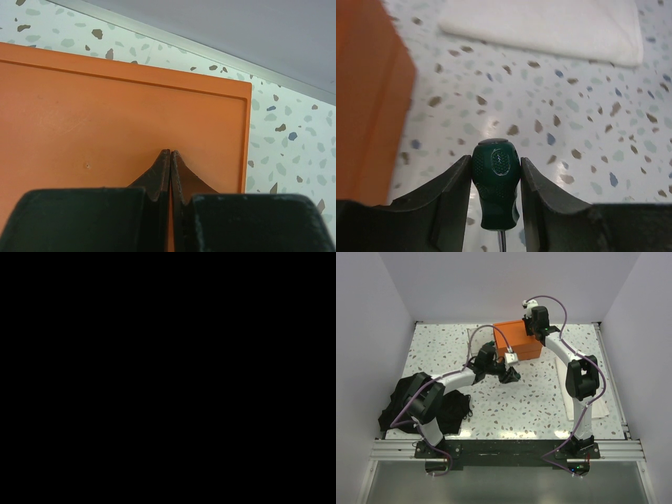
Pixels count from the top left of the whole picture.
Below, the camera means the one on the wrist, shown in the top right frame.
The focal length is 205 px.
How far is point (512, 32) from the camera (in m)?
0.355
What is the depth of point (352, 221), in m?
0.035
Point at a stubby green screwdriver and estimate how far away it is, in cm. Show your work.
Location: (496, 184)
Edges: (496, 138), (496, 230)
Span in the image = 230 - 138 = 92 px
True span ≈ 6.0 cm
Depth = focal length × true span / span in the image = 205 × 6.0 / 92 = 13.4 cm
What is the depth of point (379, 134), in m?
0.220
